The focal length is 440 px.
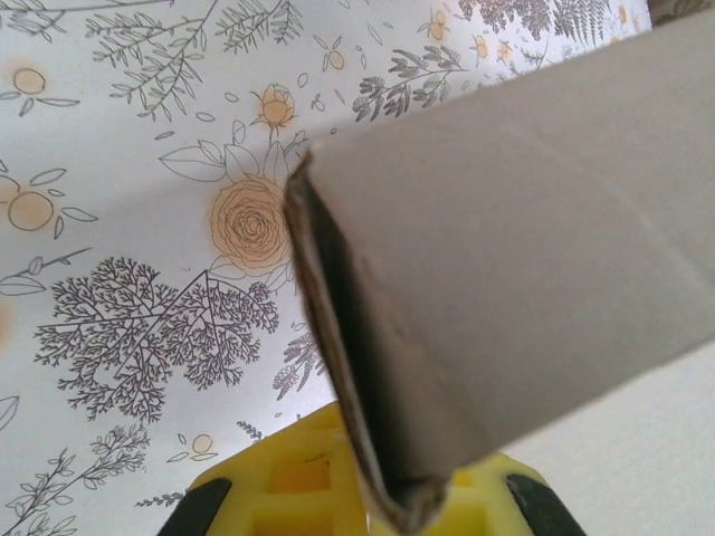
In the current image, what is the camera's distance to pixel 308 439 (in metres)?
0.077

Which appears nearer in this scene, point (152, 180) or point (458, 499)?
point (458, 499)

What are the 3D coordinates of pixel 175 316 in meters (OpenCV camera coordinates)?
(-0.071, 0.018, 0.166)

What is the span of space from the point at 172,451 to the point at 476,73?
0.937ft

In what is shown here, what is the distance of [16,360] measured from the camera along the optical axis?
5.31 inches

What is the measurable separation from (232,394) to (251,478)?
118 millimetres

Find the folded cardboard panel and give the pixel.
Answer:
(502, 223)

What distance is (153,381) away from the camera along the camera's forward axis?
0.160m

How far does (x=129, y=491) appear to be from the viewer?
0.153 metres

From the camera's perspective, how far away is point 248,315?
0.184 meters

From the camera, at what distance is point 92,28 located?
152 millimetres

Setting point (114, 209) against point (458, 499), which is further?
point (114, 209)

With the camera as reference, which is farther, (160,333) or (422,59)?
(422,59)

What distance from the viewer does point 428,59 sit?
0.870 feet

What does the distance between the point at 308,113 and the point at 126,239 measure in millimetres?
102

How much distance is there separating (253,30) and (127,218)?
10.1 cm

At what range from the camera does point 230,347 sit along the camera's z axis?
0.586ft

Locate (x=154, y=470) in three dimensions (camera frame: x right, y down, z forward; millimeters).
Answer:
(-76, 74, 158)
